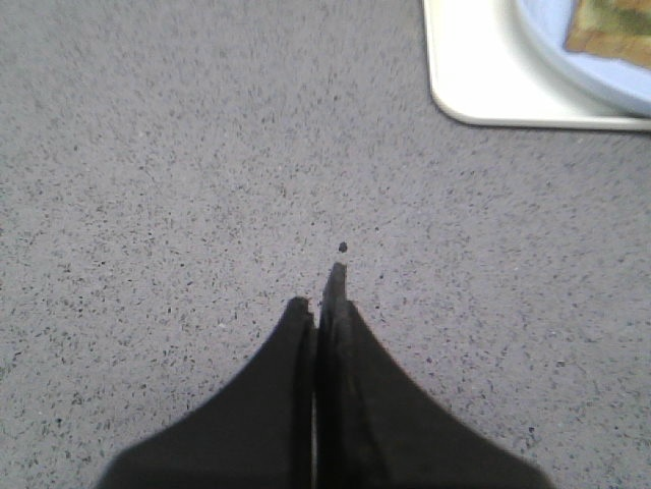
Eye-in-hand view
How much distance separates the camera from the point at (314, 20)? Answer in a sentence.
The depth is 41.4 centimeters.
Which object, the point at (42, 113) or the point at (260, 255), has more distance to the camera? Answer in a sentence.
The point at (42, 113), it's more distant.
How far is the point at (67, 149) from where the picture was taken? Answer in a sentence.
It's about 34.1 centimeters away.
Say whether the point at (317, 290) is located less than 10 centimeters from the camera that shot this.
No
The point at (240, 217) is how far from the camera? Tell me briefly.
About 31.7 centimeters.
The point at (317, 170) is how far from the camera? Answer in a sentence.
The point at (317, 170) sits about 33.6 centimeters away.
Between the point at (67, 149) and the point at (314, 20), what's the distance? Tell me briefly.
Close to 21.6 centimeters.
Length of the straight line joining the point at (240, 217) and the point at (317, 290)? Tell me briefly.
About 7.0 centimeters, straight-line.
